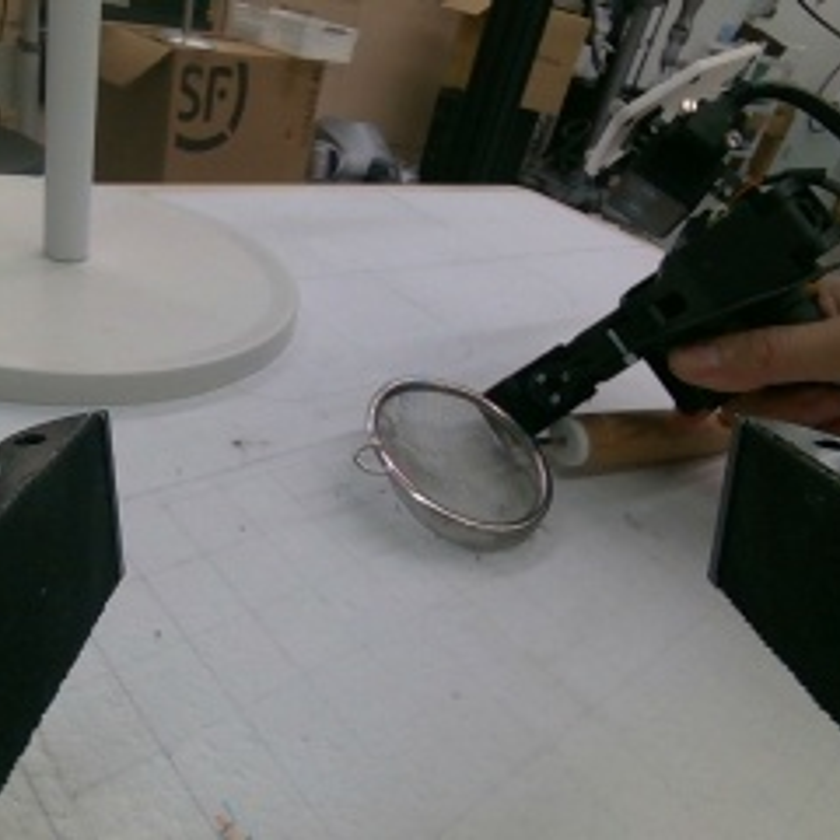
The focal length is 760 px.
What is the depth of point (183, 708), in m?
0.173
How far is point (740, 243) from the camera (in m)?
0.258
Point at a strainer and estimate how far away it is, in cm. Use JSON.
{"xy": [460, 460], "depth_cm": 28.8}
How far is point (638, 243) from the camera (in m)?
0.647
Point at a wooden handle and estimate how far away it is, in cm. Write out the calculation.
Location: (607, 442)
Edges: (634, 410), (638, 466)
Span in pixels = sqrt((638 - 634)**2 + (466 - 410)**2) = 56 px
Actual span ~ 2.3 cm
Depth = focal length * actual span / span in pixels = 760 * 2.3 / 56 = 31.2 cm
